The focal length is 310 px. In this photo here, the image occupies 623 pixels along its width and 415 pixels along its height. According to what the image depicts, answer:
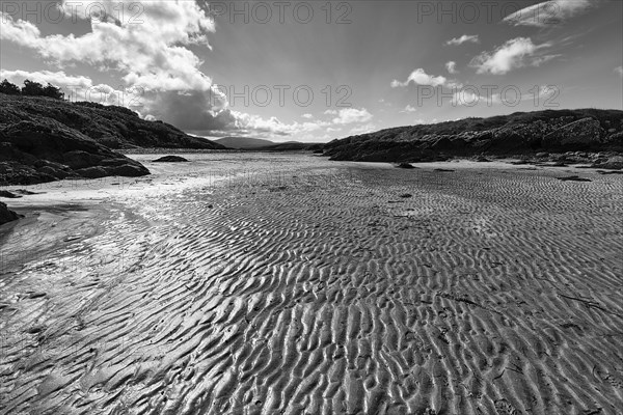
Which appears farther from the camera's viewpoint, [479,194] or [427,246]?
[479,194]

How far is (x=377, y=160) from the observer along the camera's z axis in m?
42.6

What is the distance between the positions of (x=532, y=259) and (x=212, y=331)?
833cm

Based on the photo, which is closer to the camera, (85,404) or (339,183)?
(85,404)

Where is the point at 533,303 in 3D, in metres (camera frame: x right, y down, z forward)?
(4.51, 1.96, 6.22)

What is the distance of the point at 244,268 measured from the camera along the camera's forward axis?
7734mm

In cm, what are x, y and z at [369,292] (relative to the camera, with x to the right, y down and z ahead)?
(126, 185, 667)

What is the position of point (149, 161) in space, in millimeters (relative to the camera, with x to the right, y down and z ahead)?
(-22022, -6262, 41406)

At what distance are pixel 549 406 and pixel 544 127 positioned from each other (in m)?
65.3

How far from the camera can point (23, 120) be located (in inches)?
842

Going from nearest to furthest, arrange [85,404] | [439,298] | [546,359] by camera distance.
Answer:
[85,404] → [546,359] → [439,298]

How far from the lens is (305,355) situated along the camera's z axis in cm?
478

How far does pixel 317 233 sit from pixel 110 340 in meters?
6.54

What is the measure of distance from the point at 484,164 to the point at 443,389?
38.6m

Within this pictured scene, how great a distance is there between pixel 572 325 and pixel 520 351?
1.56m

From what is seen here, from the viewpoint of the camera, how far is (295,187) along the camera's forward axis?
67.4 feet

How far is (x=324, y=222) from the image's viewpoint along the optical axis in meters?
11.8

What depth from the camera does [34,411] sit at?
3756 millimetres

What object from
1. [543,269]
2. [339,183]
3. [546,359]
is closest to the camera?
[546,359]

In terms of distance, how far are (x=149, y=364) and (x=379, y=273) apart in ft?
16.8

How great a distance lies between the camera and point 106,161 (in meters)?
23.8

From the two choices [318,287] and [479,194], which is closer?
[318,287]

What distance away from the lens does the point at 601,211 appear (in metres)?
13.5
